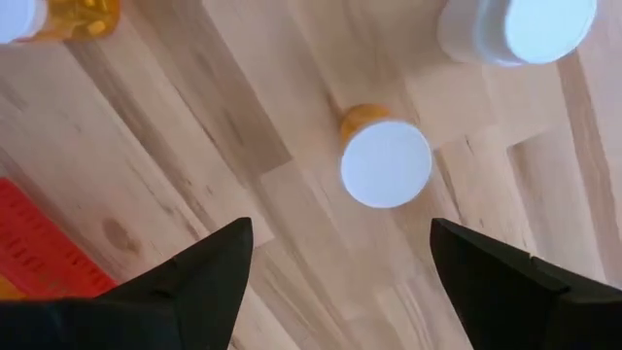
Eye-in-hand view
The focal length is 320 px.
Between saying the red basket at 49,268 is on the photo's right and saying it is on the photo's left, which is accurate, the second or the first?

the second

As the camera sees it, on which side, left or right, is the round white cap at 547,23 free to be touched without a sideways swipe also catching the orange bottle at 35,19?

right

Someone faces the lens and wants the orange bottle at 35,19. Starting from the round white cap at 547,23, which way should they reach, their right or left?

right

